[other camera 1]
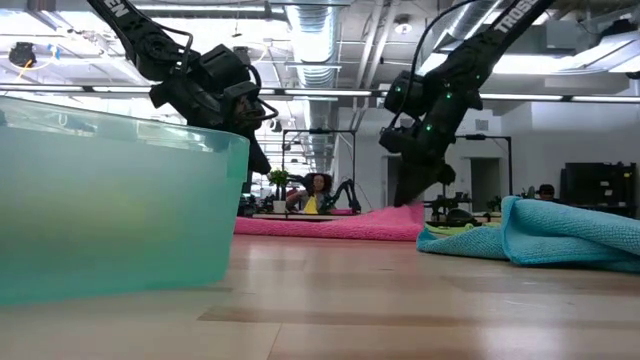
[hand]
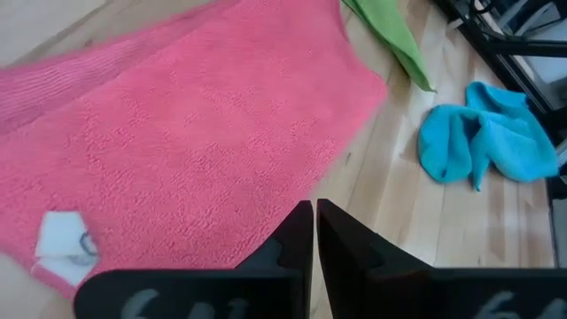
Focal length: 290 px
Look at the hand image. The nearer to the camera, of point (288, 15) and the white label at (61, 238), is the white label at (61, 238).
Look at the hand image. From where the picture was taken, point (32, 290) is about 12.8 centimeters away.
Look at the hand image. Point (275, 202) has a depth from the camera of 20.8 centimeters.
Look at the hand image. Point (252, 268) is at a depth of 5.7 centimeters.
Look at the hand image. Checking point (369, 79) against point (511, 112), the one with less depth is point (369, 79).
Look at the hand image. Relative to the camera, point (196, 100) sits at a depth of 19.8 centimeters.
